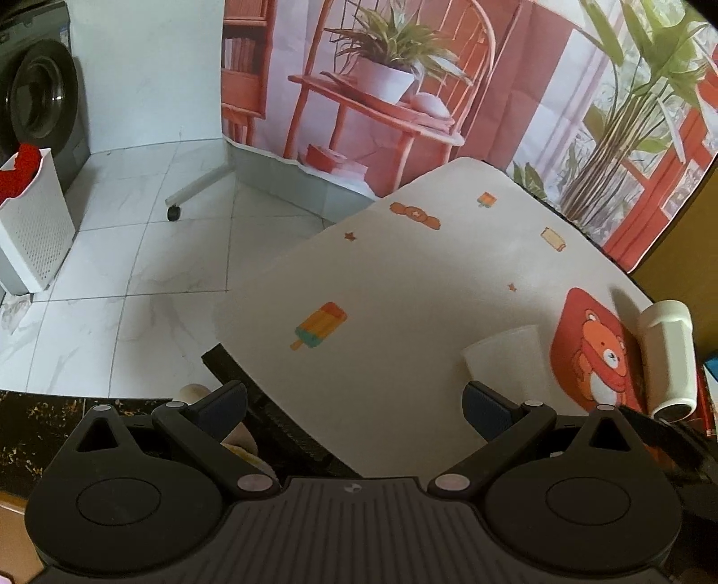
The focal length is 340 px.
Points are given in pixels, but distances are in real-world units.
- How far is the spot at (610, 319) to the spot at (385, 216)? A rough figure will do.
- roughly 33 centimeters
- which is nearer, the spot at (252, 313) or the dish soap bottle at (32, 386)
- not found
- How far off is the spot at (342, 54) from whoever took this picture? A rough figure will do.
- roughly 60 centimeters
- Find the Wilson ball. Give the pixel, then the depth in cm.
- no Wilson ball in this image
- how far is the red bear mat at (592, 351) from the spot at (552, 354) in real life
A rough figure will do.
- roughly 7 centimeters
